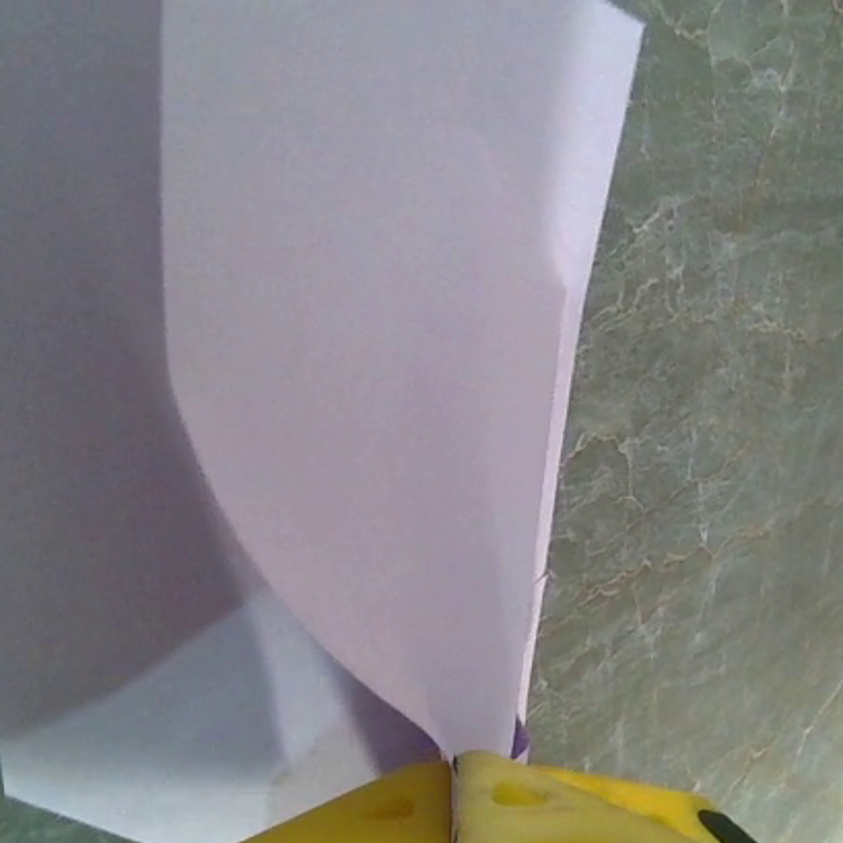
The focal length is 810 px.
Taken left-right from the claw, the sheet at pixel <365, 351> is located 1.5 cm to the left.
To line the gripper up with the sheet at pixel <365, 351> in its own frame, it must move 4.0 cm up.
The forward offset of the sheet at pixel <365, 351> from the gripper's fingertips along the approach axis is 4.4 cm.
